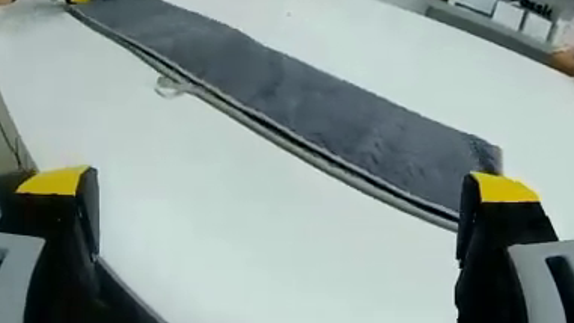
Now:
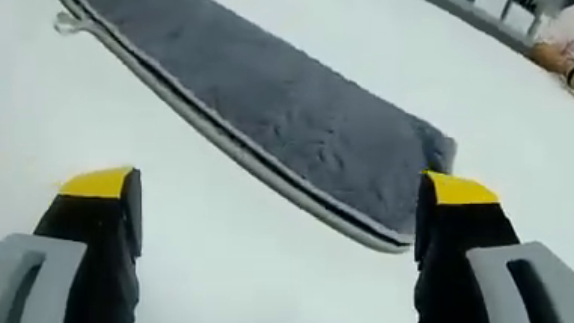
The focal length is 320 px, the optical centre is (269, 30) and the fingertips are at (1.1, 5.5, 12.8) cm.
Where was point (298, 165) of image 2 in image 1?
[396, 181]
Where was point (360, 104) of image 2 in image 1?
[426, 129]
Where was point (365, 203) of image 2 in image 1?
[449, 201]
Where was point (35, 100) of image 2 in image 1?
[168, 161]
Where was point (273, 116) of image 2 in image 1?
[366, 148]
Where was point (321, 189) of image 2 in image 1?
[417, 196]
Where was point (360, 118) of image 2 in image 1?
[429, 140]
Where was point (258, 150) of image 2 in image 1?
[366, 174]
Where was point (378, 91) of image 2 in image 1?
[434, 117]
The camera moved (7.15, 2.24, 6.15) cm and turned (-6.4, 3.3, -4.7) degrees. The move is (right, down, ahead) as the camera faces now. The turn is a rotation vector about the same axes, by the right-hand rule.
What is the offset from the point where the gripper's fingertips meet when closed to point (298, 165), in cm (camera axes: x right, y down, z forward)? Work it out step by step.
In image 1: (396, 181)
Lens distortion: too large to triangulate
Estimated depth ≈ 21.7 cm
Right of the camera ≈ 2.0 cm
Down from the camera ≈ 9.8 cm
From the fingertips = (right, down, depth) - fingertips = (2.0, 9.8, 21.7) - (1.1, 5.5, 12.8) = (0.9, 4.3, 8.9) cm
Would the fingertips close on that exact spot? no
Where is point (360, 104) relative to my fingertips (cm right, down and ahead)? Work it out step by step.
In image 1: (426, 129)
Lens distortion: too large to triangulate
Estimated depth ≈ 30.9 cm
Right of the camera ≈ 9.2 cm
Down from the camera ≈ 7.6 cm
From the fingertips = (right, down, depth) - fingertips = (9.2, 7.6, 30.9) - (1.1, 5.5, 12.8) = (8.1, 2.1, 18.1) cm
Would the fingertips close on that exact spot? no
